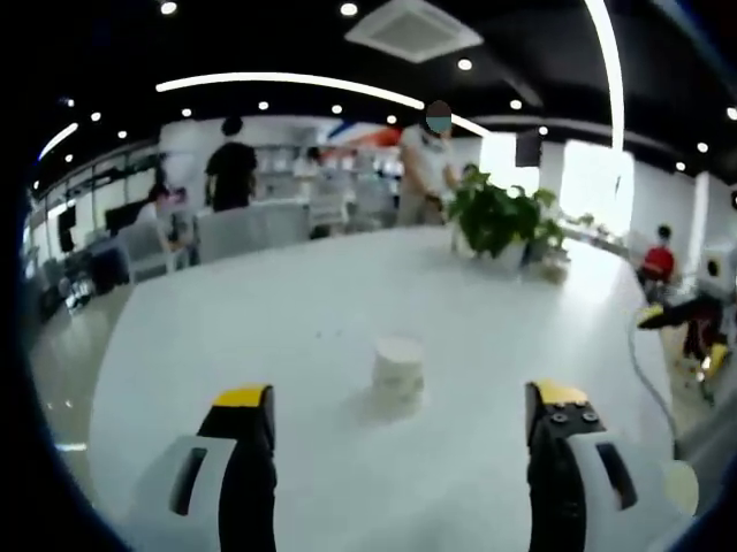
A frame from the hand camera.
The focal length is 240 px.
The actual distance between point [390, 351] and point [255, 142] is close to 5026 mm.
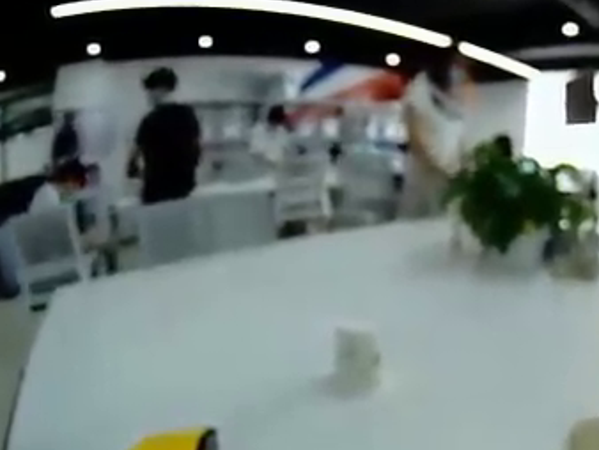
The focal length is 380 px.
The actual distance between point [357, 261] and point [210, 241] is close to 475 mm.
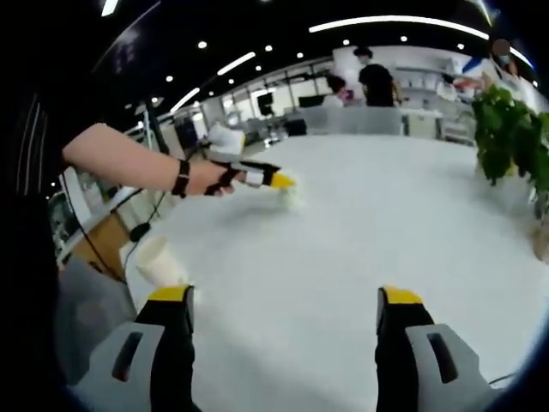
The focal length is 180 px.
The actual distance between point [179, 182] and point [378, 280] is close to 372 mm.
